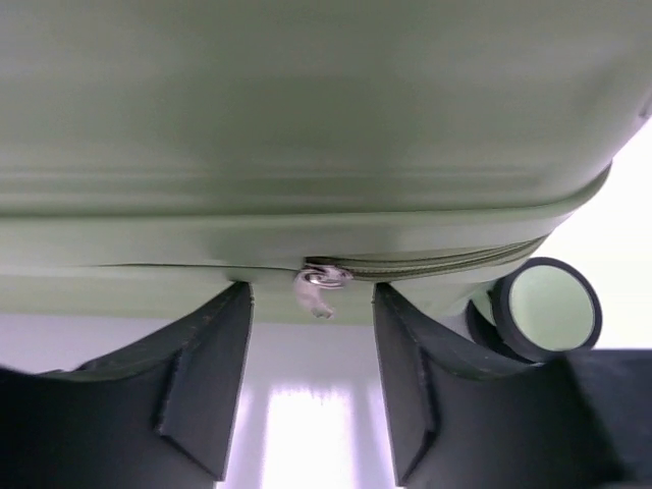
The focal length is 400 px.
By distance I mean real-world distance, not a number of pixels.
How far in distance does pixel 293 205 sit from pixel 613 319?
0.247 meters

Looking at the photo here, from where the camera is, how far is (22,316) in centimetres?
23.5

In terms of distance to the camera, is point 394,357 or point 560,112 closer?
point 560,112

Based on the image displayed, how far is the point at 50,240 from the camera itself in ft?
0.369

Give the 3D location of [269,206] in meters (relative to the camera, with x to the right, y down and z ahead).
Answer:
(-0.015, -0.010, 0.102)

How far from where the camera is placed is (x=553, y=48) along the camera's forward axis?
0.067 metres

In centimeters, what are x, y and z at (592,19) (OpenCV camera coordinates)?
(4.2, -3.6, 6.4)

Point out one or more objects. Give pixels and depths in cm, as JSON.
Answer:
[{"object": "black wheel", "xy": [547, 309], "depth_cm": 20.9}]

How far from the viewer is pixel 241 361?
134 mm

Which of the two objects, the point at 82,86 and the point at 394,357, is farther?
the point at 394,357

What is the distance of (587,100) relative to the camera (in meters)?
0.077

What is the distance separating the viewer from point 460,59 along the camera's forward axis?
0.224ft

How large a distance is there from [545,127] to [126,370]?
94 millimetres

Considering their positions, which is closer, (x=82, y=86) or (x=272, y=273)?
(x=82, y=86)

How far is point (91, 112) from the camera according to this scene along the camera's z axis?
7.7cm

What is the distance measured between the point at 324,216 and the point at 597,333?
18.0 centimetres

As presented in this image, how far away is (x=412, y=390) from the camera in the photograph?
83 mm

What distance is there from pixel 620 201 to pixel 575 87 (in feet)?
0.919
